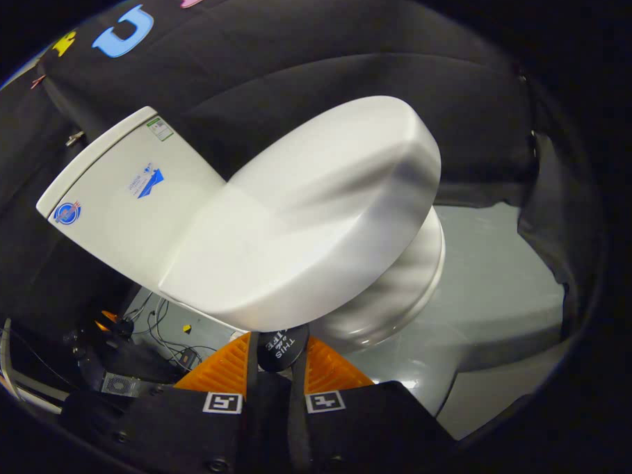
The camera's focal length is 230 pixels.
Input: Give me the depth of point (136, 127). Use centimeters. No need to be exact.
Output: 31 centimetres
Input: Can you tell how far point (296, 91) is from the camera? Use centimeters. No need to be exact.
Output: 50 centimetres
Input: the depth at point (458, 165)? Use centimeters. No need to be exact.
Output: 57 centimetres
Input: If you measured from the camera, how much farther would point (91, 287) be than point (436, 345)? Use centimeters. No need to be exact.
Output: 35 centimetres
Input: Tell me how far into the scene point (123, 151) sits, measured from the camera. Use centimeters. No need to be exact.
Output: 29 centimetres
